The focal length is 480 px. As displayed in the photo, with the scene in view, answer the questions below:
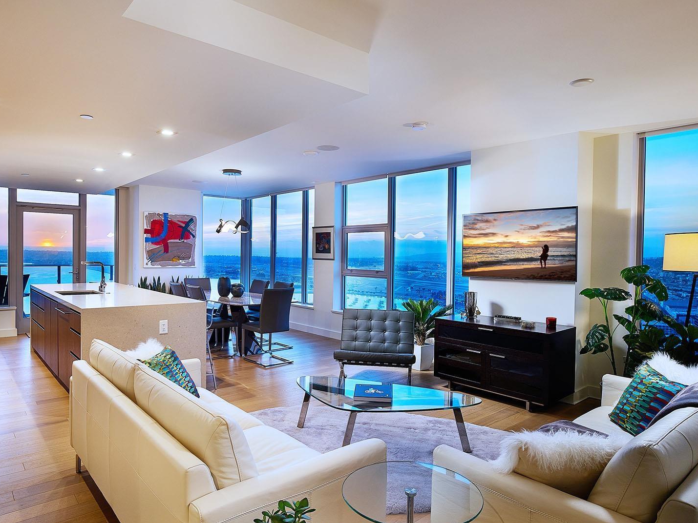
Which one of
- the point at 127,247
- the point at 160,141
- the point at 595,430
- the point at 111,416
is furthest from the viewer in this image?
the point at 127,247

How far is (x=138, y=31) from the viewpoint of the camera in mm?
2030

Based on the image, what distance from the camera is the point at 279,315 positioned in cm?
569

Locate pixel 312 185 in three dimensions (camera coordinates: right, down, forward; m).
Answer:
(-0.62, -1.26, 7.89)

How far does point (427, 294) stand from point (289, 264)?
3.17m

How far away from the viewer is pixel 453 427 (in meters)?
3.69

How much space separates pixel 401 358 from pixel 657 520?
326cm

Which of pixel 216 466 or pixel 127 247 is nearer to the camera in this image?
pixel 216 466

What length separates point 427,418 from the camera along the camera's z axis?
3852mm

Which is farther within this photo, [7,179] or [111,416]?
[7,179]

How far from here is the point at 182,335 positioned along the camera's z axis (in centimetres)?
420

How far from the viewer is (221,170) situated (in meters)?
6.48

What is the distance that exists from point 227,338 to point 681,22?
19.6ft

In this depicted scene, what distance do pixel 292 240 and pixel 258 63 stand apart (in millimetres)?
6354

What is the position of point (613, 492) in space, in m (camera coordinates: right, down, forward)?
(0.82, 0.72, 1.51)

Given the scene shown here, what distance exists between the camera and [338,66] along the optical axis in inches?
97.9

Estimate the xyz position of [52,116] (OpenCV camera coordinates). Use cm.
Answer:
(-209, -102, 327)

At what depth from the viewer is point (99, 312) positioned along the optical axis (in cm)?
376

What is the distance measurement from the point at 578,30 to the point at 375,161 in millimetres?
3551

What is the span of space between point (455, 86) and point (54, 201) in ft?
22.8

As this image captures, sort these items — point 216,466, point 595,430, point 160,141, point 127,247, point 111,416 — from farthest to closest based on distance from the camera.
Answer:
point 127,247
point 160,141
point 595,430
point 111,416
point 216,466

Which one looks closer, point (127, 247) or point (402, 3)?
point (402, 3)

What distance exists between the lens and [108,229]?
7.94 meters
